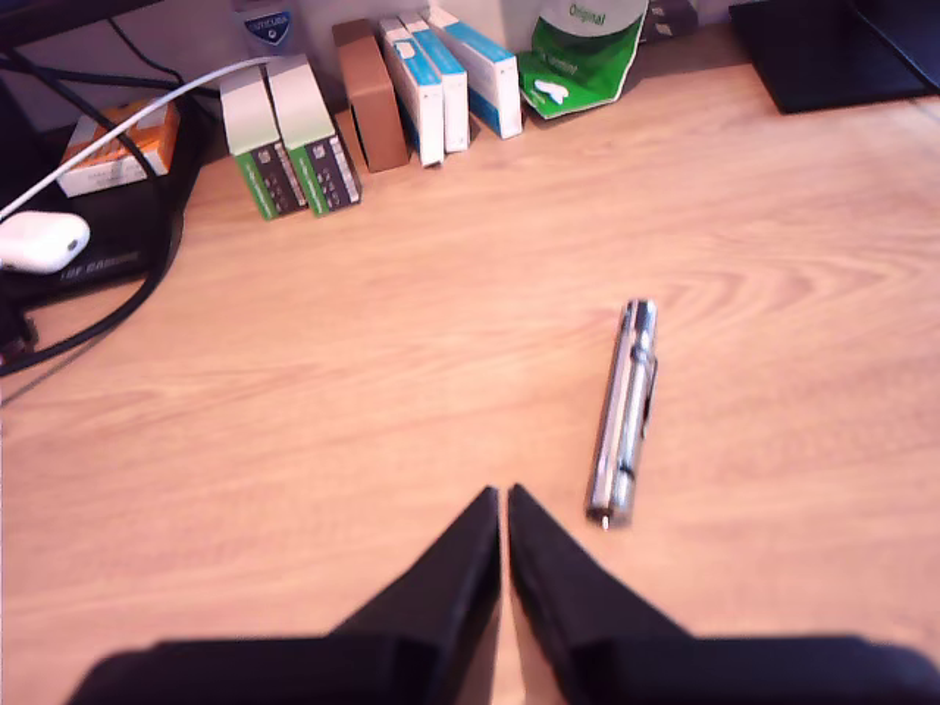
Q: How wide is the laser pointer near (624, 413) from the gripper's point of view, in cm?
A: 1.8
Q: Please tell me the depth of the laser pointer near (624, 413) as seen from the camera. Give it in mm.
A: 256
